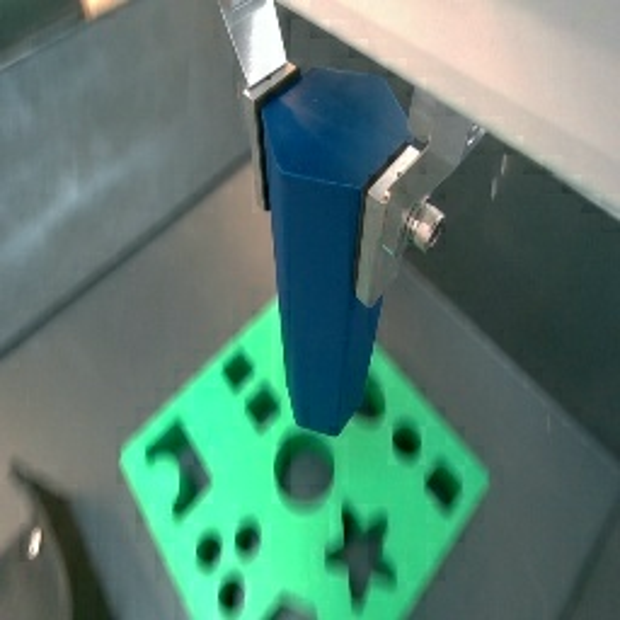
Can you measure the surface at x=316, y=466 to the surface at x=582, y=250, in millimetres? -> Around 271 millimetres, point to point.
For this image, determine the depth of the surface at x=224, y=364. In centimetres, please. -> About 36.5 centimetres.
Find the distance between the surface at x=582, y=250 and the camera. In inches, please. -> I'd say 12.2 inches.
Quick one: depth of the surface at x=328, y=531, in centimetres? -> Estimated at 29.8 centimetres.
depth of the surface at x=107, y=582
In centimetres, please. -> It's 33.3 centimetres away.
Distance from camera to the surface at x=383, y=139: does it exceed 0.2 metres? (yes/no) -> No.
